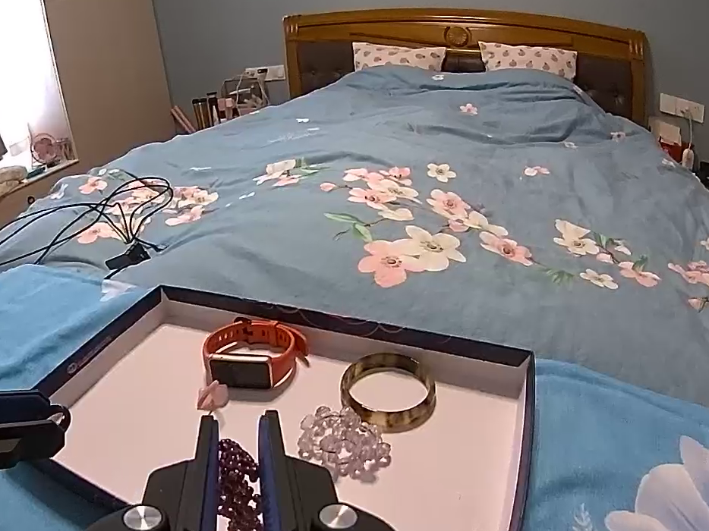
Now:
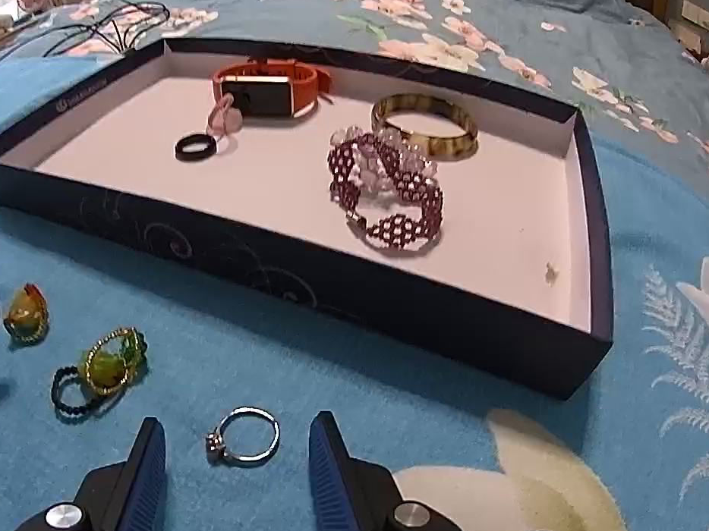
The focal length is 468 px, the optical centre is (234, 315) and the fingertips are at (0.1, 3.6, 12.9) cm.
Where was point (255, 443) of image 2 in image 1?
out of view
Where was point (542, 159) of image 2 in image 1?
[494, 404]
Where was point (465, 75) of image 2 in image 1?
[427, 332]
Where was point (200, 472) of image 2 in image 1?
out of view
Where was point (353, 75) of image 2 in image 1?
[328, 335]
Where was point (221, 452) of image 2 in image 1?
out of view
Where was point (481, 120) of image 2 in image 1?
[440, 373]
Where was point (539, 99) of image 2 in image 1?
[494, 349]
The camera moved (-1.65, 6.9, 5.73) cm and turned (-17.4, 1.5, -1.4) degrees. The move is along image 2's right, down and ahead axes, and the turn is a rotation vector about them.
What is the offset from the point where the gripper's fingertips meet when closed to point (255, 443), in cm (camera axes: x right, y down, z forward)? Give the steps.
Match in image 1: out of view, so can't triangulate
Depth ≈ 13.2 cm
Right of the camera = (x - centre x) × depth / focal length = (255 - 234) × 13.2 / 468 = 0.6 cm
Down from the camera = (y - centre y) × depth / focal length = (443 - 315) × 13.2 / 468 = 3.6 cm
From the fingertips = (right, down, depth) - fingertips = (0.6, 3.6, 13.2) - (0.1, 3.6, 12.9) = (0.5, 0.0, 0.3) cm
Would closing now pinch that exact spot? yes
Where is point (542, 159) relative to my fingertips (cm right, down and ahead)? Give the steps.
Match in image 1: (494, 404)
Lens distortion: too large to triangulate
Depth ≈ 21.1 cm
Right of the camera ≈ 17.4 cm
Down from the camera ≈ -8.8 cm
From the fingertips = (right, down, depth) - fingertips = (17.4, -8.8, 21.1) - (0.1, 3.6, 12.9) = (17.3, -12.4, 8.2) cm
Would closing now pinch that exact spot? no
